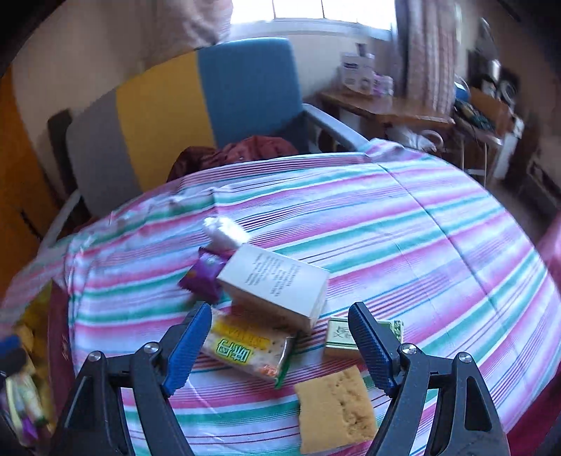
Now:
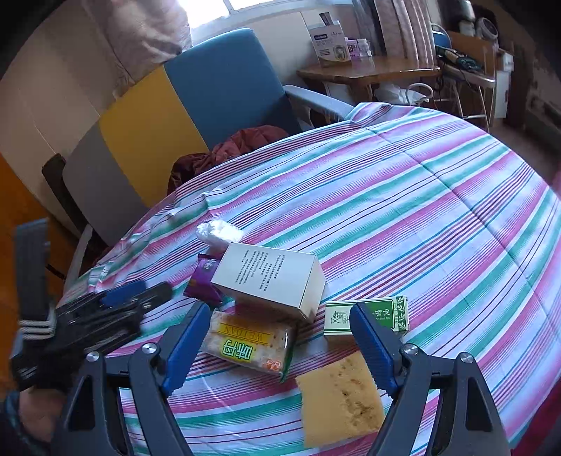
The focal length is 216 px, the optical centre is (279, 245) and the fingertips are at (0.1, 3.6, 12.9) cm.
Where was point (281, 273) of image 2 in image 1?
[295, 282]
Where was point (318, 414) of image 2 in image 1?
[316, 421]
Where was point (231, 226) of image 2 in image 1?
[239, 227]
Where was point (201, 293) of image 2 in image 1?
[198, 287]
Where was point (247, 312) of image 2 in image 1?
[245, 314]
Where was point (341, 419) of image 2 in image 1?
[338, 427]
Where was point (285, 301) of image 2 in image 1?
[296, 309]
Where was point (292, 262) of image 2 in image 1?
[306, 274]
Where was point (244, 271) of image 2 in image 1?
[256, 274]
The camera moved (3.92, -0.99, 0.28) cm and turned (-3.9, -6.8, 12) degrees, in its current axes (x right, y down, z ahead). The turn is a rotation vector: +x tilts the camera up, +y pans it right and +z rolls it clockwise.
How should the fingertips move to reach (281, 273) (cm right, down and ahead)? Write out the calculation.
Match in image 1: (295, 282)
Lens distortion: small
Without the rotation = (295, 282) rotated by (3.9, 6.8, -12) degrees = (327, 261)
Shift in x = 327 - 281 = 46 px
Pixels from centre = 327 - 279 = 48 px
Depth = (focal length · move right - pixels from centre · move ahead) / shift = (216 · 3.92 - 48 · 0.28) / 46 = (846.72 - 13.44) / 46 = 833.28 / 46 = 18.1 cm
Right of the camera = (x - centre x) · depth / focal length = (281 - 279) · 18.1 / 216 = 0.2 cm
Down from the camera = (y - centre y) · depth / focal length = (273 - 245) · 18.1 / 216 = 2.3 cm
From the fingertips = (right, down, depth) - fingertips = (0.2, 2.3, 18.1) - (0.1, 3.6, 12.9) = (0.1, -1.3, 5.2) cm
Between the fingers? no
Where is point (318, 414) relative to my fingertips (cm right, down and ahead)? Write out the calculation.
Match in image 1: (316, 421)
Lens distortion: too large to triangulate
Depth by eye ≈ 11.9 cm
Right of the camera ≈ 2.9 cm
Down from the camera ≈ 12.3 cm
From the fingertips = (right, down, depth) - fingertips = (2.9, 12.3, 11.9) - (0.1, 3.6, 12.9) = (2.8, 8.7, -1.0) cm
Between the fingers? no
